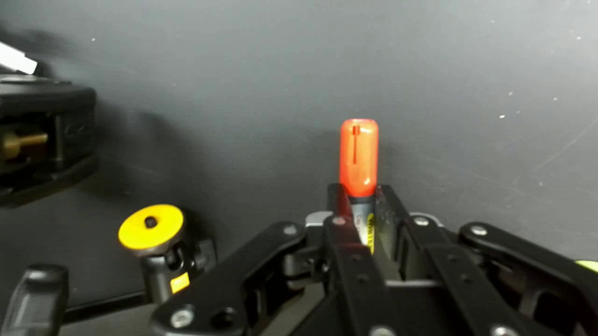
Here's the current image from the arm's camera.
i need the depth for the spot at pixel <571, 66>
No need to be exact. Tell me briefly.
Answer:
18 centimeters or so.
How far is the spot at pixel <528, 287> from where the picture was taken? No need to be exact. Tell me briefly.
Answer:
10 centimeters, roughly.
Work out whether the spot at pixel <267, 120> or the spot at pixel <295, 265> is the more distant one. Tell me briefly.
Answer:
the spot at pixel <267, 120>
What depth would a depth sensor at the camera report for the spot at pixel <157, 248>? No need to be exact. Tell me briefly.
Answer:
Roughly 18 centimeters.
